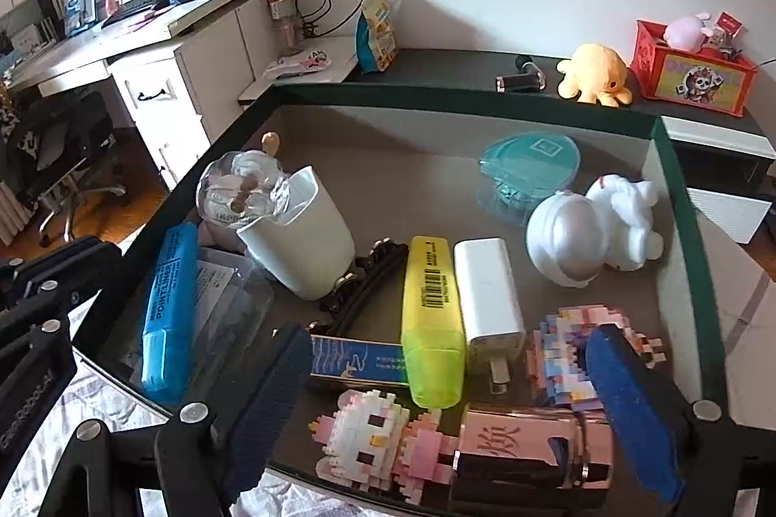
(1) If the wrist turned the camera away from the orange plush, would it be turning left or right?
Solution: Left.
(2) Should a centred tool travel away from or towards the right side of the frame to grab the orange plush?
Solution: Towards.
(3) Which way should the gripper drift, right or left, to bump into the box at (704, 80)?
Solution: Right.
